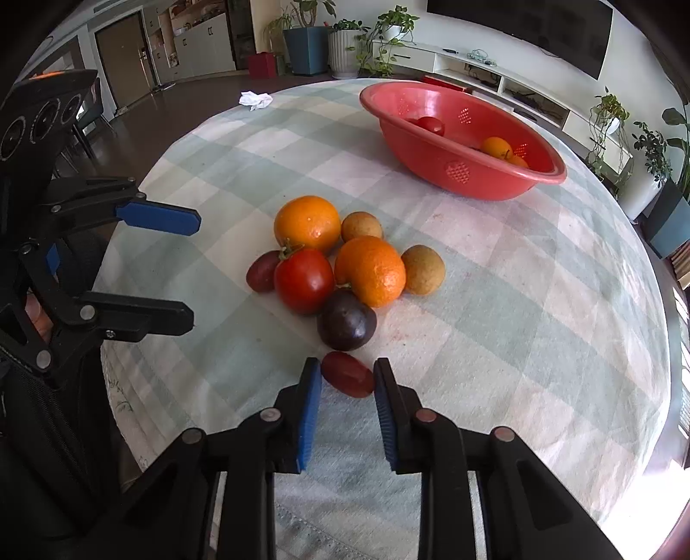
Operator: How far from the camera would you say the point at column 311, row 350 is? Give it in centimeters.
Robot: 13.4
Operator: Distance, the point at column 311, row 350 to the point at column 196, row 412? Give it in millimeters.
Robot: 71
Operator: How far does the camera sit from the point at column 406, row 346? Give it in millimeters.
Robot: 135
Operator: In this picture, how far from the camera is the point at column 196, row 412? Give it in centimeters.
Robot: 11.2
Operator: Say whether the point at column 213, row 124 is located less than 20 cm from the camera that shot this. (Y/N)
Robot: N.
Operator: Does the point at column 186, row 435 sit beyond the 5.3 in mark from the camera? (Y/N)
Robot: N.
